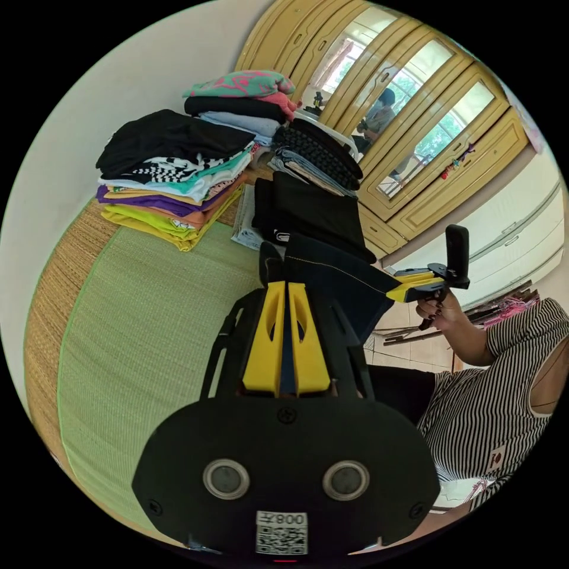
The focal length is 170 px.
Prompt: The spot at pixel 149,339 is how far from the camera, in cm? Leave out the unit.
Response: 27.7

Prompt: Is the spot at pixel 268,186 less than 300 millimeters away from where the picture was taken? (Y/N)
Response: N

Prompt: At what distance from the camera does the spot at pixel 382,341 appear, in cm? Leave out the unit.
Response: 125.1

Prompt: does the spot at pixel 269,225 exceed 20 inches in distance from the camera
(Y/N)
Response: N

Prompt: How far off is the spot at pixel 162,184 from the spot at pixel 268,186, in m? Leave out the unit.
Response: 0.274

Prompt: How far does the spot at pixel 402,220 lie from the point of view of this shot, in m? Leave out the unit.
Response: 1.136

